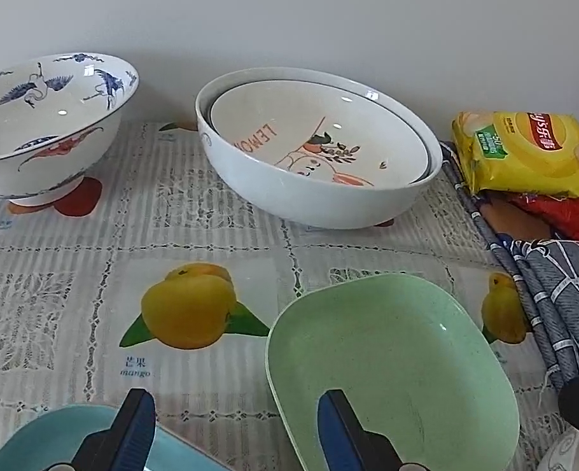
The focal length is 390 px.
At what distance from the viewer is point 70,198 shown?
0.930ft

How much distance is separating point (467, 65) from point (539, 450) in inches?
15.89

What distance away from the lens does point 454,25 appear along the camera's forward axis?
37.0 centimetres

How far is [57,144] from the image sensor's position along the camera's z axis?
0.681 feet

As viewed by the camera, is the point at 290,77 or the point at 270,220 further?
the point at 290,77

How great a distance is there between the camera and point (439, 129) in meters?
0.461

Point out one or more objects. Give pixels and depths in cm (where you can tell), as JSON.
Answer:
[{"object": "blue crane-pattern bowl", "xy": [33, 137]}, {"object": "green square plate", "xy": [395, 385], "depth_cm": 22.1}]

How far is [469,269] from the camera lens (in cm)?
30.0

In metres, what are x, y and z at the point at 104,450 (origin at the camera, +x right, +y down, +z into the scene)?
(-0.040, 0.046, 0.069)

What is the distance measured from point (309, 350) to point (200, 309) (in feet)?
0.227

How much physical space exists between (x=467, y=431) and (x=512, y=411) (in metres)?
0.033

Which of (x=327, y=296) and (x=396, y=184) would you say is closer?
(x=327, y=296)

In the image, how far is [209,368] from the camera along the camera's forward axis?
0.674 ft

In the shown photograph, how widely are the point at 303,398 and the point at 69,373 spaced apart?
0.436ft

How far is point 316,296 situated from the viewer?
0.223 meters

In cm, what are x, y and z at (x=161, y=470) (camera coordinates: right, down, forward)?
(-5.6, 10.5, 14.7)

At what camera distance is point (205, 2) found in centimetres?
32.0

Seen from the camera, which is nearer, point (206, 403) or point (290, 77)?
point (206, 403)
